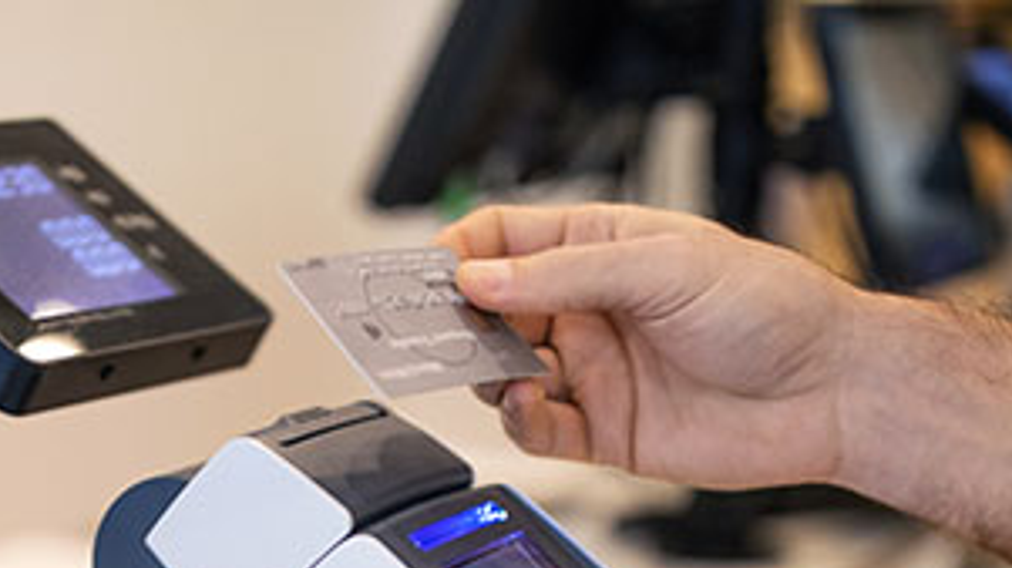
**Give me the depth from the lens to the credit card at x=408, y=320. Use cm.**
Roughly 93.0 cm.

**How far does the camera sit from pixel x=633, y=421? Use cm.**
Roughly 112.6 cm.

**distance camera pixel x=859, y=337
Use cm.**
Roughly 110.5 cm.

